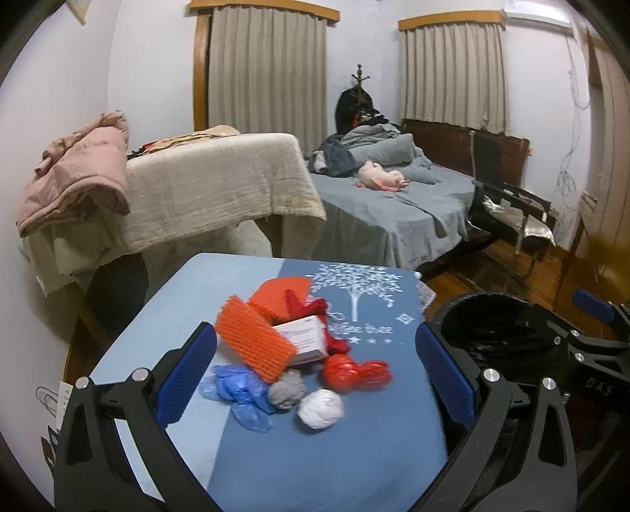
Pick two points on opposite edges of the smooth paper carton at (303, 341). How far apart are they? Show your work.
Real size ≈ 6.2 cm
Edge pixels: (297, 319), (310, 362)
Apparent size = √((310 − 297)² + (362 − 319)²) = 45 px
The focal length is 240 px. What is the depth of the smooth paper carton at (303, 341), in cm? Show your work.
Distance = focal length × real size ÷ apparent size = 240 × 6.2 ÷ 45 = 33.1 cm
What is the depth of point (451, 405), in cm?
7.0
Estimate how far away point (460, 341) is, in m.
0.43
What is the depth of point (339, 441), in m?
0.23
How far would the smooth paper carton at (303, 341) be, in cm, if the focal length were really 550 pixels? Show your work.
Distance = focal length × real size ÷ apparent size = 550 × 6.2 ÷ 45 = 75.8 cm
